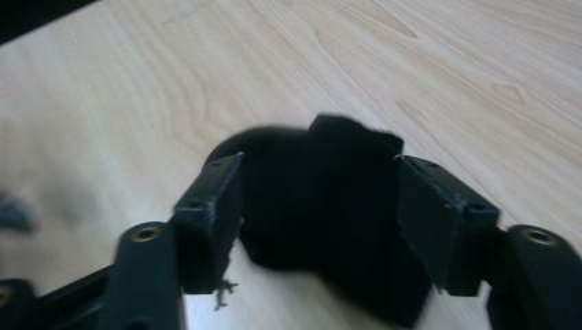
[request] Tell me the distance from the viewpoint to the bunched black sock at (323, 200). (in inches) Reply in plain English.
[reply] Looking through the camera, the bunched black sock at (323, 200) is about 6.1 in away.
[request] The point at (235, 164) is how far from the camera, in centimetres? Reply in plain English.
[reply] In camera coordinates, the point at (235, 164) has a depth of 9.3 cm.
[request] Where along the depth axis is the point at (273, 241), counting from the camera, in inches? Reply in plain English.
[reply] Relative to the camera, the point at (273, 241) sits at a depth of 5.9 in.
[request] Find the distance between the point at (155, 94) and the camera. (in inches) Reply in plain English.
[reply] From the viewpoint of this photo, the point at (155, 94) is 8.6 in away.
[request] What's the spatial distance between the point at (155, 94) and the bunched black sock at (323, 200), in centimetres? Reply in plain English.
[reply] Going straight from the point at (155, 94) to the bunched black sock at (323, 200) covers 15.0 cm.
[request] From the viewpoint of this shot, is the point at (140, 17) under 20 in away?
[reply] yes
